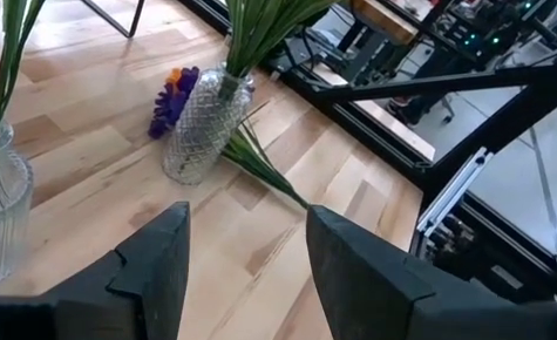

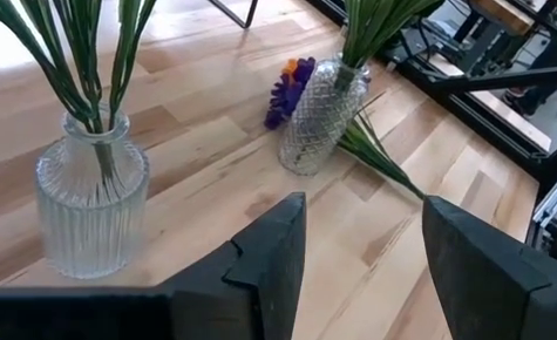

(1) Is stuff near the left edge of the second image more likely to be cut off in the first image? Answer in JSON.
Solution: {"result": "yes"}
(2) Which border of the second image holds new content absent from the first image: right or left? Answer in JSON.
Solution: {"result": "left"}
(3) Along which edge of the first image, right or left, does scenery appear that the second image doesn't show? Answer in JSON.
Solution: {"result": "right"}
